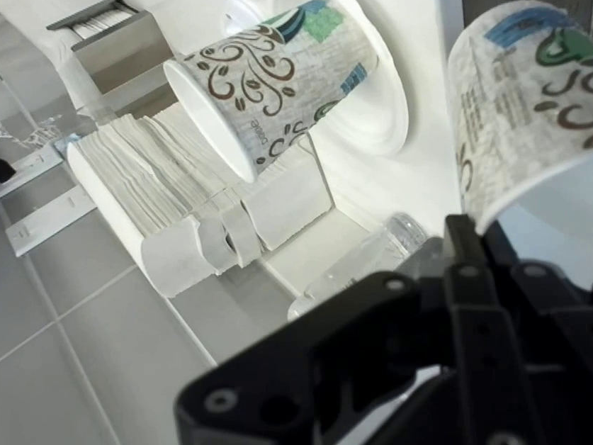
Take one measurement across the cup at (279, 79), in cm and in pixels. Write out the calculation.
True size ≈ 6.8 cm
Edges: (238, 34), (318, 121)
Size in pixels = √((318 − 238)² + (121 − 34)²) = 118 px
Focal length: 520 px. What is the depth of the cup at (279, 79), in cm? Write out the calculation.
Depth = focal length × true size ÷ size in pixels = 520 × 6.8 ÷ 118 = 30.0 cm
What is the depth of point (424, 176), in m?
0.395
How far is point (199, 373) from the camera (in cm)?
48.8
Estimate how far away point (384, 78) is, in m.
0.339
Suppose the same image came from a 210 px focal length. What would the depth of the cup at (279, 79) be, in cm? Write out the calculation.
Depth = focal length × true size ÷ size in pixels = 210 × 6.8 ÷ 118 = 12.1 cm
